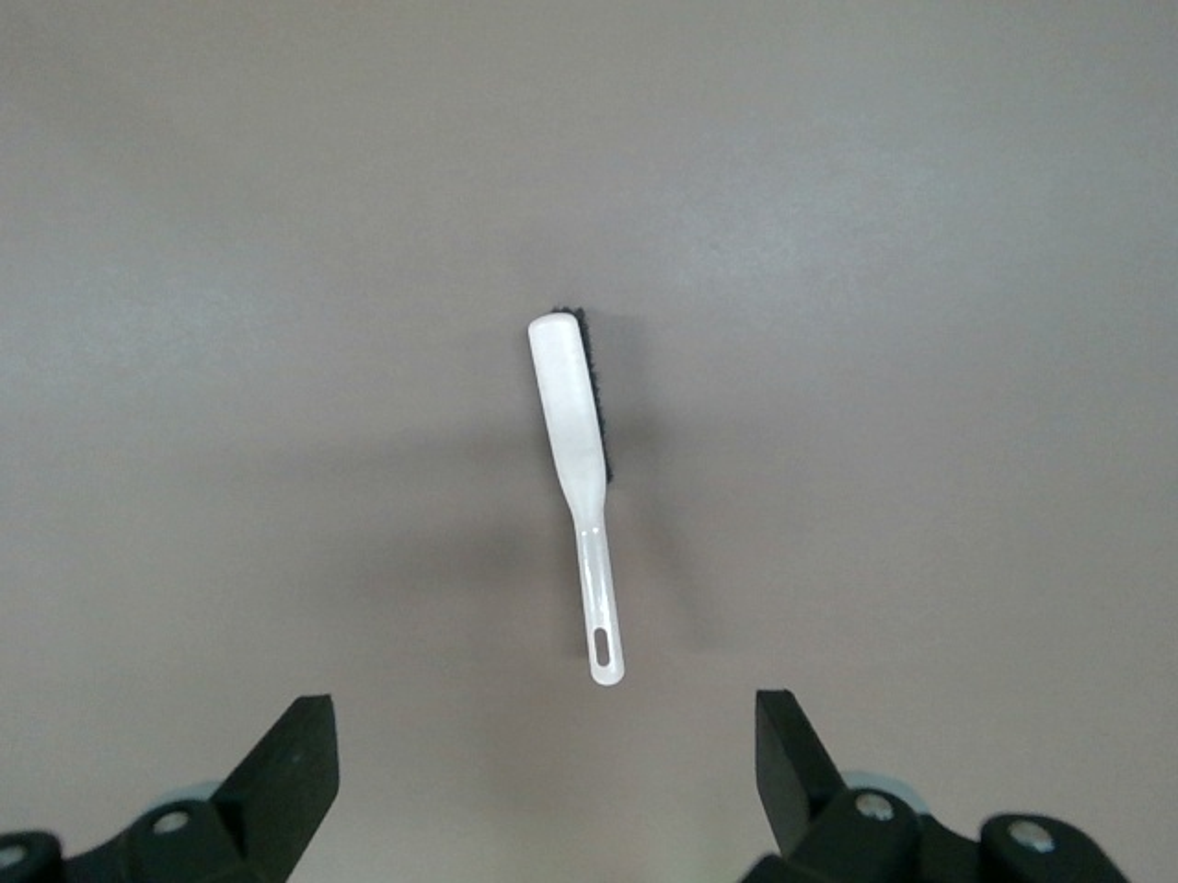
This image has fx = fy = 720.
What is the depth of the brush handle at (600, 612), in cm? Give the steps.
True span ≈ 11.9 cm
Opposite edges: (588, 525), (610, 686)
Span in pixels = √((610 − 588)² + (686 − 525)²) = 162 px
Distance = focal length × true span / span in pixels = 720 × 11.9 / 162 = 52.9 cm
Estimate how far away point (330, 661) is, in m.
0.642
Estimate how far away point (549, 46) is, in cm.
52.9
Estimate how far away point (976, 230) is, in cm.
51.7
